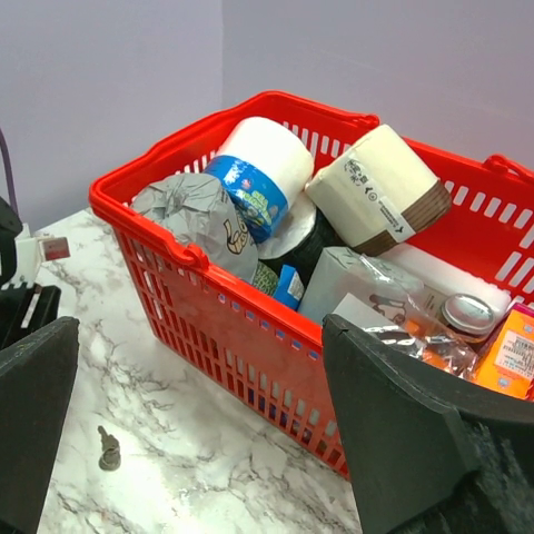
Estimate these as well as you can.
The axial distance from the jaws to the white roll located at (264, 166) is 30 centimetres.
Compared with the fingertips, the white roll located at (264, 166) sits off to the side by 6 centimetres to the right.
